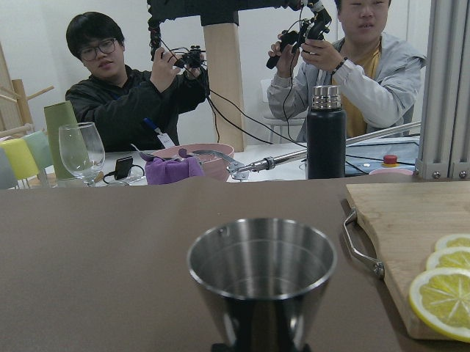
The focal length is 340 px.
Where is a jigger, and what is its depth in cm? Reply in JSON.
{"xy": [261, 271], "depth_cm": 13.6}
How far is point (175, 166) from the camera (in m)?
0.661
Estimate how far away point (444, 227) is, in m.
0.307
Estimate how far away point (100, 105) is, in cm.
120.5
